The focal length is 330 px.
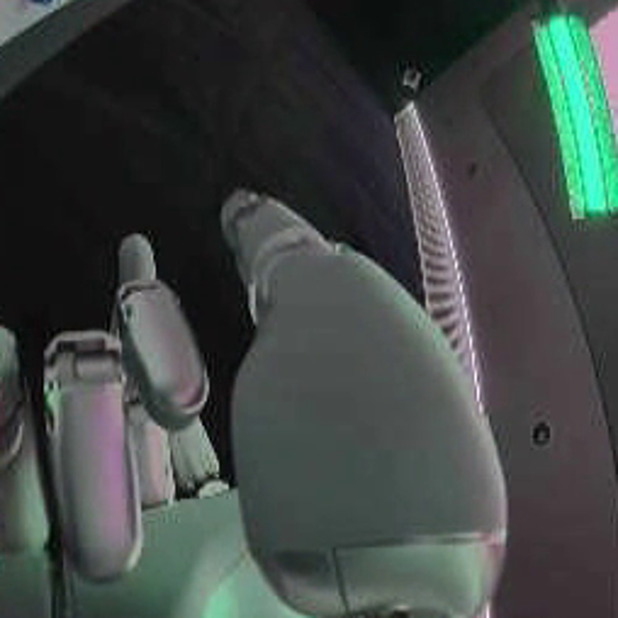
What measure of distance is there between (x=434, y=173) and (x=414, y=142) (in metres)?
0.517

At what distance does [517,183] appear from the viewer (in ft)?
6.599

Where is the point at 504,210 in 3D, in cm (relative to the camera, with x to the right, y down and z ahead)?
(134.6, -51.1, 203.9)

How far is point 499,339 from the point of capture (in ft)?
5.898

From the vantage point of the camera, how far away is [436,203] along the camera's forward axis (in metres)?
2.604

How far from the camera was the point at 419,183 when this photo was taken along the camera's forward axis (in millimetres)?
2849

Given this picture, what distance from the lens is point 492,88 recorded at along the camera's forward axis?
2.421m

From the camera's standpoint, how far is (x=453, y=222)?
238.4 centimetres

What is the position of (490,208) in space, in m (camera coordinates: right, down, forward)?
(1.296, -0.546, 2.147)

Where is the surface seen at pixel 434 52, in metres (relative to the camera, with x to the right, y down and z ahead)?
(1.383, -2.048, 2.928)

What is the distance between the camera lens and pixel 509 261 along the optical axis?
1905mm

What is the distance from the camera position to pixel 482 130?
7.892 ft

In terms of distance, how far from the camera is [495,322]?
1.859m

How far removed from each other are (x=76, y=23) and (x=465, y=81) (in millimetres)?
3343
